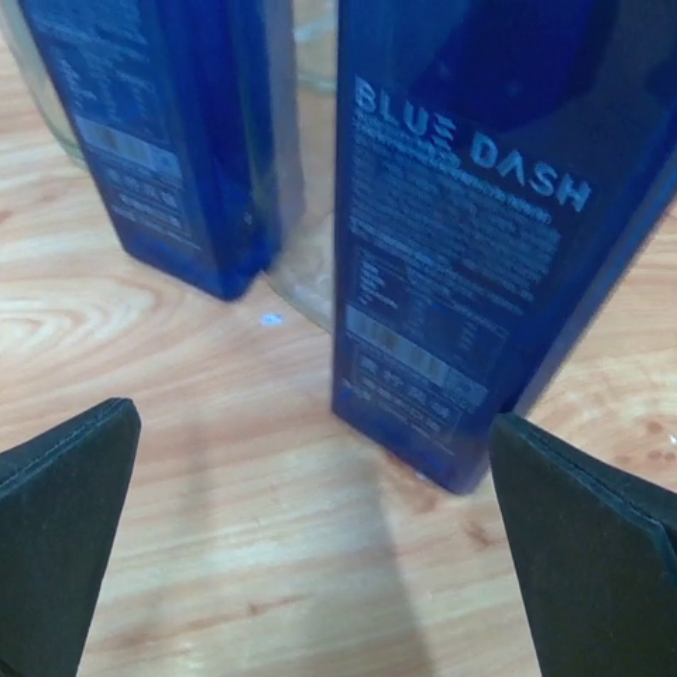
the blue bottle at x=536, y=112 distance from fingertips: 8.8 cm
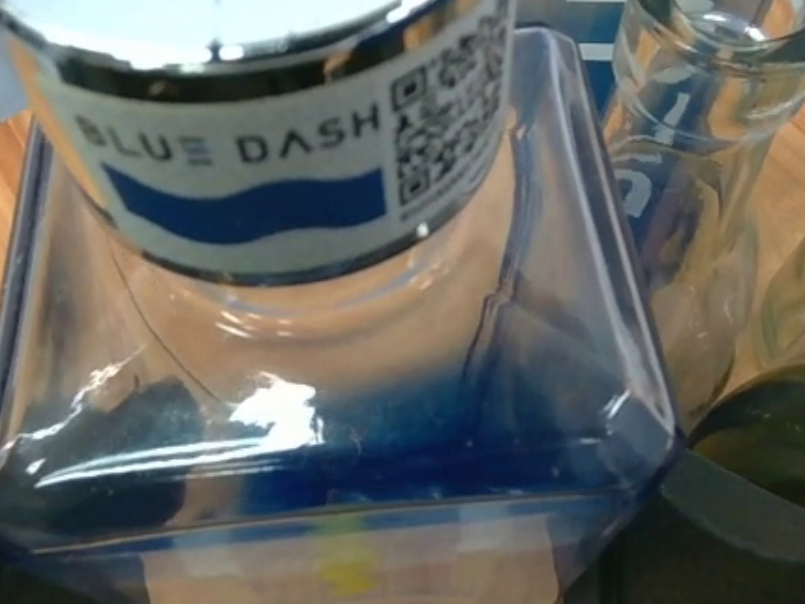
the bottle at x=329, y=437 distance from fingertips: 7.5 cm
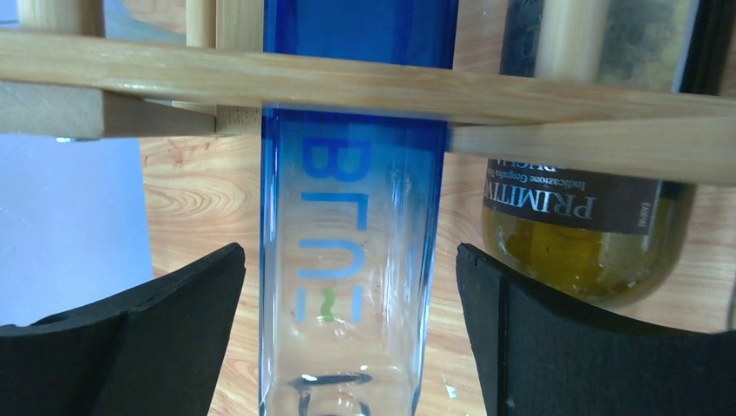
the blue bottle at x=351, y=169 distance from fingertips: 4.0 cm
